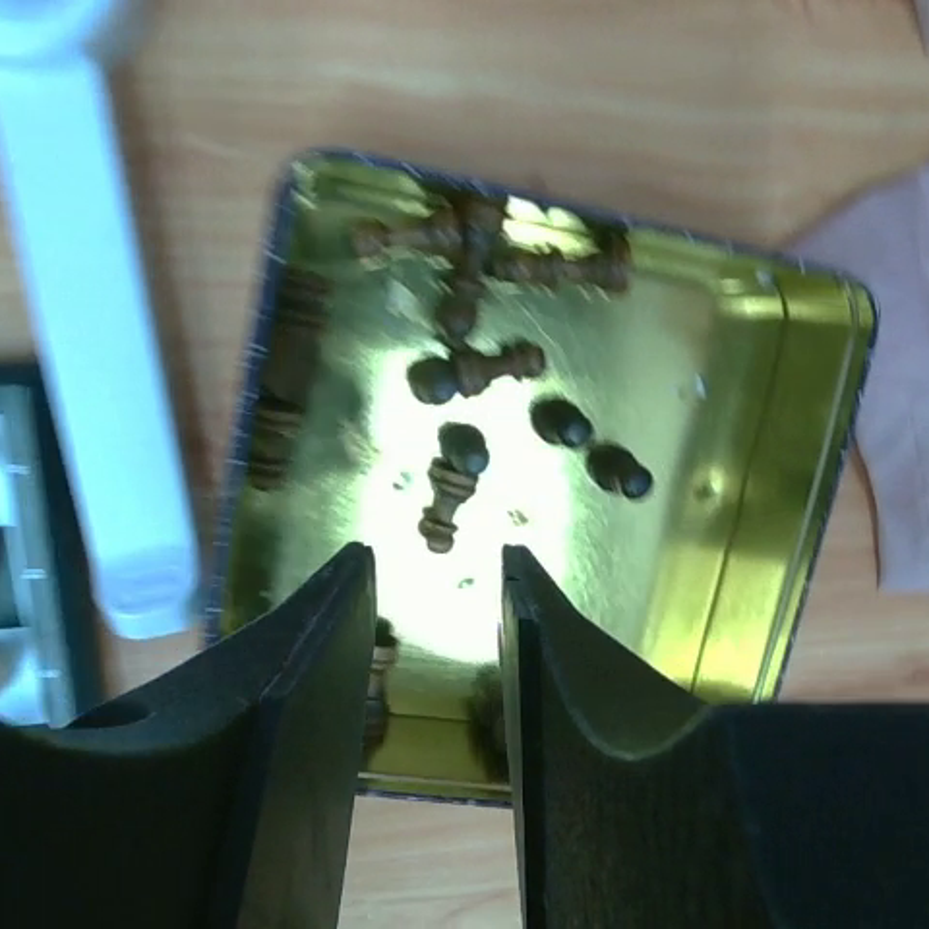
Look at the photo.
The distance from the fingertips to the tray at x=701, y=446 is 6.5 inches.
